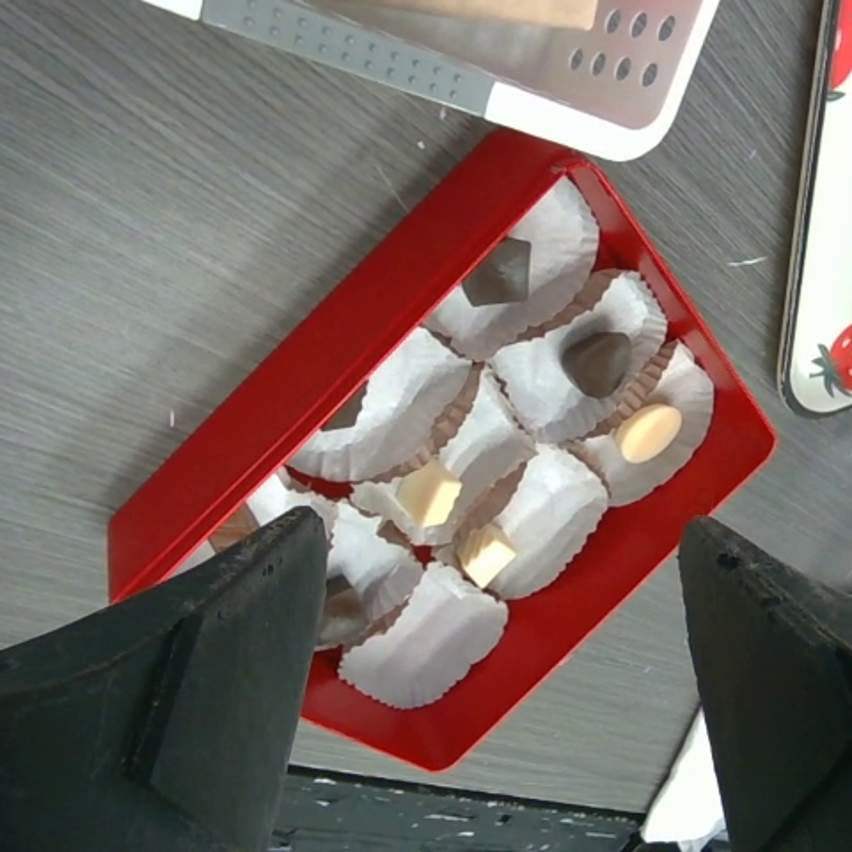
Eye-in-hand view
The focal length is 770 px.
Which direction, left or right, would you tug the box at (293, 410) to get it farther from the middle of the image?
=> left
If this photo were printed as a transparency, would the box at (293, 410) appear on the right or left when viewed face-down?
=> right
